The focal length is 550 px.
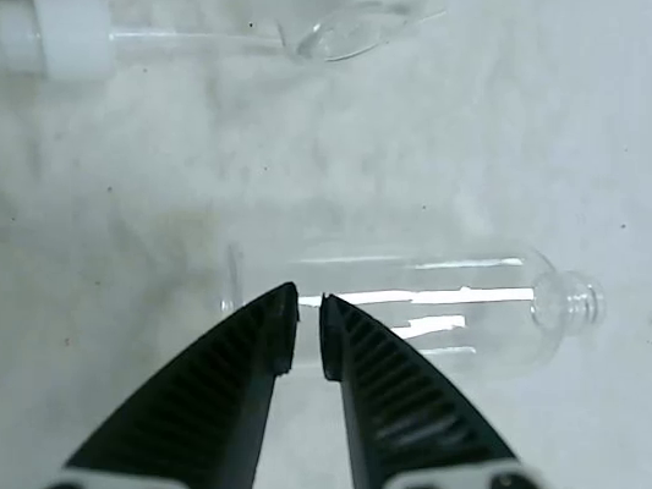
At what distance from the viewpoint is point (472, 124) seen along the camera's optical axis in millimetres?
197

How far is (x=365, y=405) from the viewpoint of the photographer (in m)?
0.10

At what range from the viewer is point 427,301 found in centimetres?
19.2

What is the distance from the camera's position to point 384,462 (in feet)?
0.28

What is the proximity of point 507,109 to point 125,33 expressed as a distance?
131 millimetres

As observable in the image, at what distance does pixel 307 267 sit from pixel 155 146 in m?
0.06

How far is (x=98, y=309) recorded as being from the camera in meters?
0.17

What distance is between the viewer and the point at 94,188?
0.545 feet

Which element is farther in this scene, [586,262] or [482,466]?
[586,262]

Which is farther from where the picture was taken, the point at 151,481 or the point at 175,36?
the point at 175,36

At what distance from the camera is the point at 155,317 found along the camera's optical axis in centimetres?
16.7

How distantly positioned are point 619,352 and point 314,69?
0.15m

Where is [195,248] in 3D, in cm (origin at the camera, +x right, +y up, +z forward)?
(-4.1, -0.1, 17.3)

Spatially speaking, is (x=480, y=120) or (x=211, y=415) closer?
(x=211, y=415)

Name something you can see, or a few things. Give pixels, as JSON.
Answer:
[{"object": "capless clear bottle", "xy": [436, 307]}]

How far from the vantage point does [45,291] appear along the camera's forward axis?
0.531 feet

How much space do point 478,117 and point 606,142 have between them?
5.8 centimetres

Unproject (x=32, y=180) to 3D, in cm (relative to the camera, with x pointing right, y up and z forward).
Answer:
(-8.4, 1.8, 16.1)
